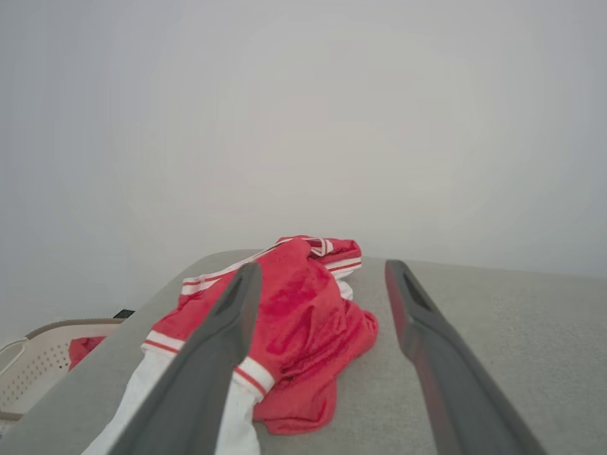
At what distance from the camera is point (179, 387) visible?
0.064 m

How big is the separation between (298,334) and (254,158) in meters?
0.457

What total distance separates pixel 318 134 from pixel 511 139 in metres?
0.366

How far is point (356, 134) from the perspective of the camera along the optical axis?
0.590 metres

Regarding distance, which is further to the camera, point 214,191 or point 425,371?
point 214,191

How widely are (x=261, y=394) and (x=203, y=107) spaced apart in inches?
21.52

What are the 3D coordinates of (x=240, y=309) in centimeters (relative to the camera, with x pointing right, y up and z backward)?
(-1.7, -2.2, -8.4)

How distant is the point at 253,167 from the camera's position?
2.138ft

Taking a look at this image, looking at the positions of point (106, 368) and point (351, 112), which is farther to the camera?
point (351, 112)

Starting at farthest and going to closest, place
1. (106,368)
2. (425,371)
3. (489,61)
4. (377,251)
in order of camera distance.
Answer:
1. (377,251)
2. (489,61)
3. (106,368)
4. (425,371)

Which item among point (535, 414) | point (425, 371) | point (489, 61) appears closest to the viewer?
point (425, 371)

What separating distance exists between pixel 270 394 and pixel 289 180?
1.511ft

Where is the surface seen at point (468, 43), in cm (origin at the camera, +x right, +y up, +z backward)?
(28.2, 31.5, -49.4)

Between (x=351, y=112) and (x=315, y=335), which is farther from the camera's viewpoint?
(x=351, y=112)

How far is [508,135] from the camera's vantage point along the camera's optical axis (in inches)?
21.47

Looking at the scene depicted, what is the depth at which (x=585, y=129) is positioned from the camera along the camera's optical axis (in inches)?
20.46

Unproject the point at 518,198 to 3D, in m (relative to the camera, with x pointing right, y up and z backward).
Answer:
(0.433, 0.059, -0.589)

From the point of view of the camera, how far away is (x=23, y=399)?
62.6 cm

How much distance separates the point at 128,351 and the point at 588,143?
802 millimetres

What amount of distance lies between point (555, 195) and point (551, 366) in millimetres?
471

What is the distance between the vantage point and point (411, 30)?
49.9 centimetres

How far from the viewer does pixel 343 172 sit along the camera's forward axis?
624 millimetres

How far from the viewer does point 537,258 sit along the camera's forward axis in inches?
24.76
